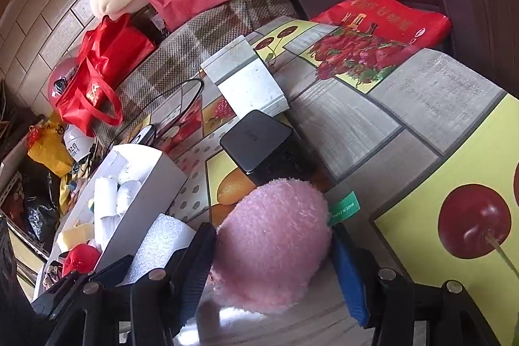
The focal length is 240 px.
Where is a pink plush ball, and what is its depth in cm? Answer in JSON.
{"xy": [274, 241], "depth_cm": 10.1}
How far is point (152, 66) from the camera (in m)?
0.59
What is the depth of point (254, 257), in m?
0.10
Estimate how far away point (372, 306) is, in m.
0.06
